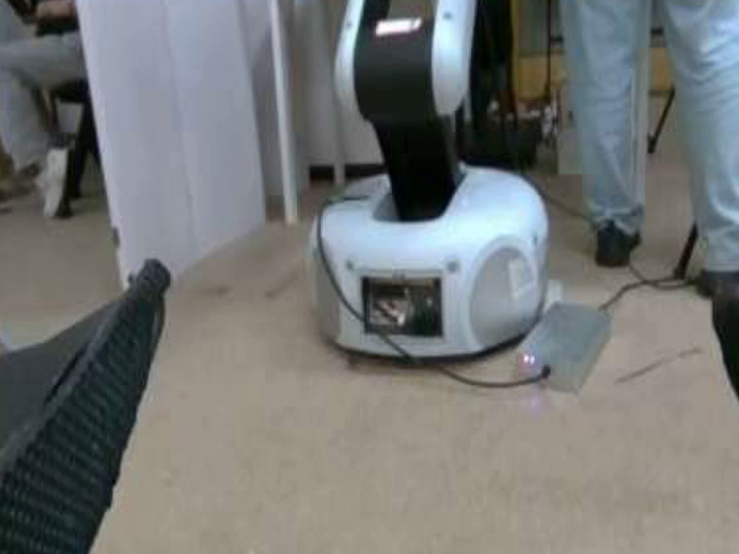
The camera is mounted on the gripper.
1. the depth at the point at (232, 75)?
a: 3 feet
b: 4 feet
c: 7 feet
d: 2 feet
c
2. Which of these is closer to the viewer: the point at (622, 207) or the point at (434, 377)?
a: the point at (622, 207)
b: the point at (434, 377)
b
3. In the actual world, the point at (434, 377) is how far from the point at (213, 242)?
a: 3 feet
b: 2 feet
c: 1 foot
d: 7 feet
a
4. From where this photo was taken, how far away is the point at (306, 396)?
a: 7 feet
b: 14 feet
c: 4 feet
c
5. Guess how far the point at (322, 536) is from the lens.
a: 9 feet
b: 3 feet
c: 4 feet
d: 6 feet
b
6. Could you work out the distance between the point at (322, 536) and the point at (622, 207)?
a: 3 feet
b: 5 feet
a
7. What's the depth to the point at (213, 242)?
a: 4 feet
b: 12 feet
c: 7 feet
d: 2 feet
c
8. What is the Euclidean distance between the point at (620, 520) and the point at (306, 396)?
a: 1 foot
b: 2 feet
b
